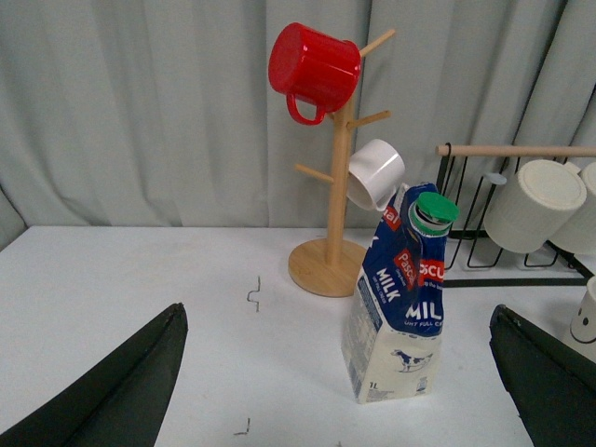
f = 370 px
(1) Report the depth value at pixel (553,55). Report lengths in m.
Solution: Seen from the camera, pixel (553,55) lies at a depth of 0.476 m.
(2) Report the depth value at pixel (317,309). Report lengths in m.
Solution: Seen from the camera, pixel (317,309) lies at a depth of 0.476 m.
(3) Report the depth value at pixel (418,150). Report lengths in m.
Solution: Seen from the camera, pixel (418,150) lies at a depth of 0.540 m.
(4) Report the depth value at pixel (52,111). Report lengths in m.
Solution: Seen from the camera, pixel (52,111) lies at a depth of 0.505 m.
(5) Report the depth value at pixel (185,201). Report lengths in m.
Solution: Seen from the camera, pixel (185,201) lies at a depth of 0.592 m.
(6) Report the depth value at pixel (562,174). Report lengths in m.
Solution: Seen from the camera, pixel (562,174) lies at a depth of 0.437 m.
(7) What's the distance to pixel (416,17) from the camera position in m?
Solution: In this image, the depth of pixel (416,17) is roughly 0.430 m.
